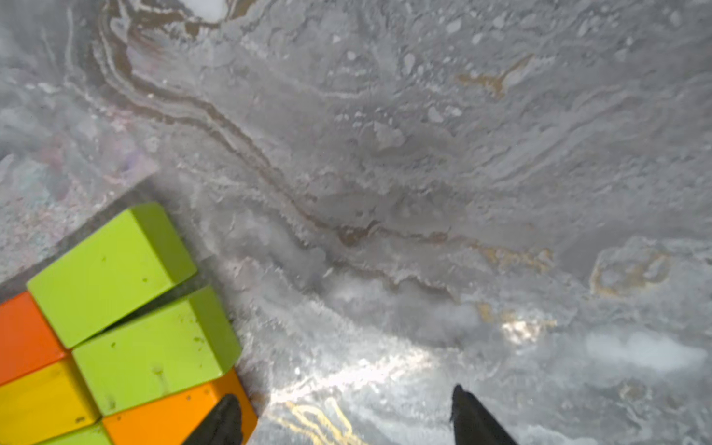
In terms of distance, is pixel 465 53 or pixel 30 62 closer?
pixel 465 53

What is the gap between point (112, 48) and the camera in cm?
11.8

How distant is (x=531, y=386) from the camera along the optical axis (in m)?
0.115

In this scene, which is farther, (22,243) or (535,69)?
(22,243)

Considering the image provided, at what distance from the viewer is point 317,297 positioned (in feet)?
0.400

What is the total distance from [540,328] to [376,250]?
0.200 ft

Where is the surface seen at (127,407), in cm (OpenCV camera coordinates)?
(-9.2, 7.0, 12.8)

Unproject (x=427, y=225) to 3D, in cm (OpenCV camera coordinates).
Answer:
(2.4, 0.1, 11.1)

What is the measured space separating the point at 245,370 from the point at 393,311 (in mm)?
67

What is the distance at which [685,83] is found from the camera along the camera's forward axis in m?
0.094

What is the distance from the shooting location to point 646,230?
0.101m

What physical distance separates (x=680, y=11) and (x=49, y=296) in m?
0.224

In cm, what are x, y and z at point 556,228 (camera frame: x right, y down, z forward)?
(6.4, 0.2, 10.5)

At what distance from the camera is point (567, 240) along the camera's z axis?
105 mm

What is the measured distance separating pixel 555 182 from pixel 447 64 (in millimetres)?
48

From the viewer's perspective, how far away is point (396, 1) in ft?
0.333

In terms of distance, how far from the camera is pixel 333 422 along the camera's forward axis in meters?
0.130

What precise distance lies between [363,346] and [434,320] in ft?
0.093

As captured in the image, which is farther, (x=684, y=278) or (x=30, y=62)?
(x=30, y=62)

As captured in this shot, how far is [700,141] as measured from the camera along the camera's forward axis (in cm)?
9.6

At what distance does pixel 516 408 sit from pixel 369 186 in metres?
0.091
